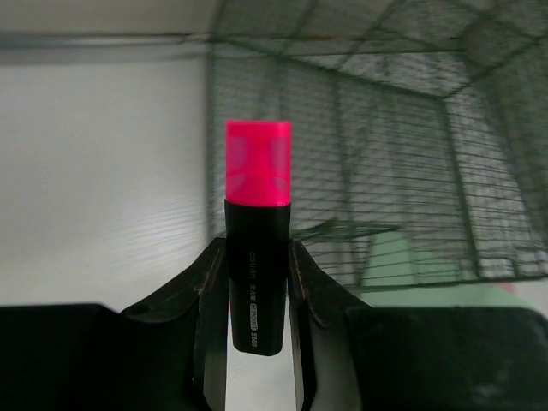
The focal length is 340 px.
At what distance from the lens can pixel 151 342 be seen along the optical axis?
47 mm

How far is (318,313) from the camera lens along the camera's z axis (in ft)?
0.222

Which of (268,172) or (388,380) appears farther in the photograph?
(268,172)

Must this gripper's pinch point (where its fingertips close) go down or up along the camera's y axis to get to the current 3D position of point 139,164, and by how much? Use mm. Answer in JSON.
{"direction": "up", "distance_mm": 60}

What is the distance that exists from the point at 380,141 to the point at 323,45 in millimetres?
151

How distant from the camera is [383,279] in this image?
1.326ft

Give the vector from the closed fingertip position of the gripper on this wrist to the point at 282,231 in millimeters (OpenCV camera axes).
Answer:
(8, -8, -19)

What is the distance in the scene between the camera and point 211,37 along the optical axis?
1.268 ft

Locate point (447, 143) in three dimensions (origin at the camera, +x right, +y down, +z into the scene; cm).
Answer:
(27.1, -10.6, 52.7)

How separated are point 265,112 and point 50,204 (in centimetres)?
23.7

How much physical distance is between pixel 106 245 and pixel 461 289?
0.439m

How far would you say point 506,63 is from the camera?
1.553 feet

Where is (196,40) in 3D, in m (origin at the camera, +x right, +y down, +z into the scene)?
(-0.093, -0.196, 0.385)

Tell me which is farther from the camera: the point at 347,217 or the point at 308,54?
the point at 308,54

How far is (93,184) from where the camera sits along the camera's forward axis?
0.988 ft

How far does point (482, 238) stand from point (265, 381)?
39.1cm

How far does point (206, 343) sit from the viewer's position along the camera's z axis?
3.12 inches

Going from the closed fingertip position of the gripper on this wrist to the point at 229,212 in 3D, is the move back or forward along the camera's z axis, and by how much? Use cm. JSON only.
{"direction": "back", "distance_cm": 2.1}

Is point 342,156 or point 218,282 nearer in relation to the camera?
point 218,282

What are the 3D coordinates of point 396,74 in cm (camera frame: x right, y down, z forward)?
(18.7, -21.1, 51.6)

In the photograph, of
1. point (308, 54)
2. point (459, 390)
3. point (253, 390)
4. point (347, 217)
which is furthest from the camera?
point (308, 54)

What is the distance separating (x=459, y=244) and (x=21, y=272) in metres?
0.513

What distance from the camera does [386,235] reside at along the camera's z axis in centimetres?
42.5

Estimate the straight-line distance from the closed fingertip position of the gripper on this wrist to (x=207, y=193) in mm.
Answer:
208

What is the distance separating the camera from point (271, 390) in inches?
12.61

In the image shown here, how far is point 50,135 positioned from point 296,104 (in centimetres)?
26.5

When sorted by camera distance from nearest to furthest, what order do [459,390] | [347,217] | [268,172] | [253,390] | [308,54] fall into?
[459,390] → [268,172] → [253,390] → [347,217] → [308,54]
